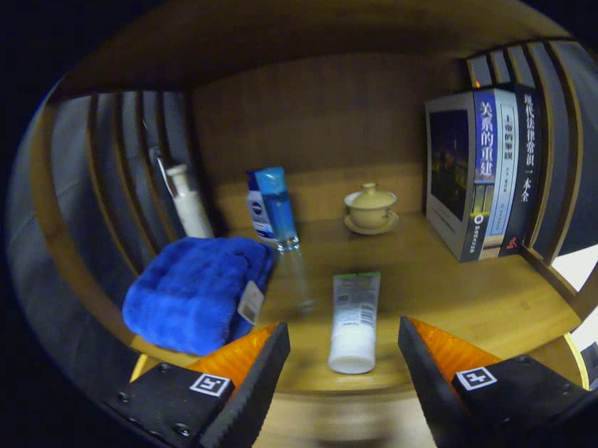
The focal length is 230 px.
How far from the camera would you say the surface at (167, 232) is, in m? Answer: From the viewpoint of this photo, the surface at (167, 232) is 0.345 metres away.
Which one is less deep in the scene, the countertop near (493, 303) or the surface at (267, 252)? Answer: Comparing how far the countertop near (493, 303) and the surface at (267, 252) are from the camera, the nearer is the countertop near (493, 303).
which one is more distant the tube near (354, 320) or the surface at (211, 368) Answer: Of the tube near (354, 320) and the surface at (211, 368), the more distant from the viewpoint is the tube near (354, 320).
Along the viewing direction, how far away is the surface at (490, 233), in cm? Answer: The camera sees the surface at (490, 233) at a depth of 22.5 centimetres.
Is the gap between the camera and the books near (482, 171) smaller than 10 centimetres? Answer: No
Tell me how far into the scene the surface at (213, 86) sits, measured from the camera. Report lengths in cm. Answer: The range from the camera to the surface at (213, 86) is 37.5 centimetres.
